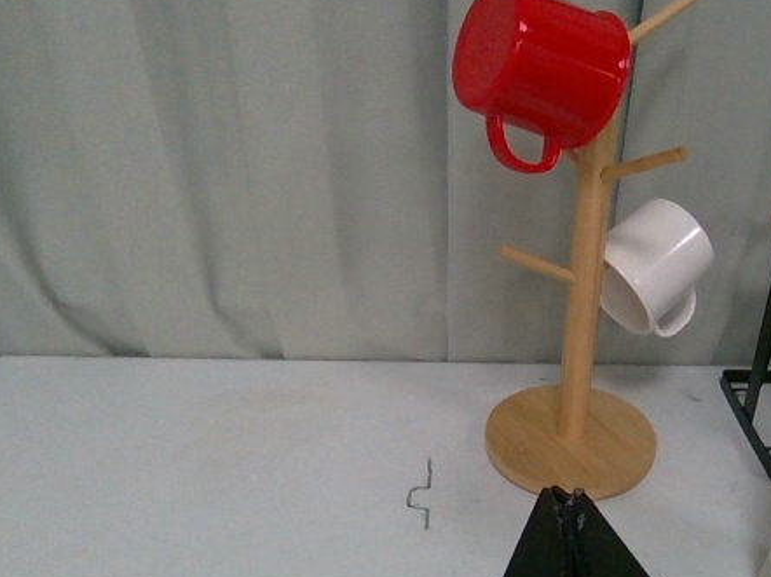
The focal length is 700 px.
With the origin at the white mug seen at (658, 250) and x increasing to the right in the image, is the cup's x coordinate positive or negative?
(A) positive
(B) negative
(B) negative
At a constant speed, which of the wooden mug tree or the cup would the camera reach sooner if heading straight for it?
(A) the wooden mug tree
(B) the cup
(B) the cup
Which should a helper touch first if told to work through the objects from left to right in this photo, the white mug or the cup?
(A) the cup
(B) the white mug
(A) the cup
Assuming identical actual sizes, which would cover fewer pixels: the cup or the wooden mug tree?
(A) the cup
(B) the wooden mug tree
(B) the wooden mug tree
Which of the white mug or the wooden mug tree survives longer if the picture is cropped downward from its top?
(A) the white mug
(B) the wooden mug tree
(B) the wooden mug tree
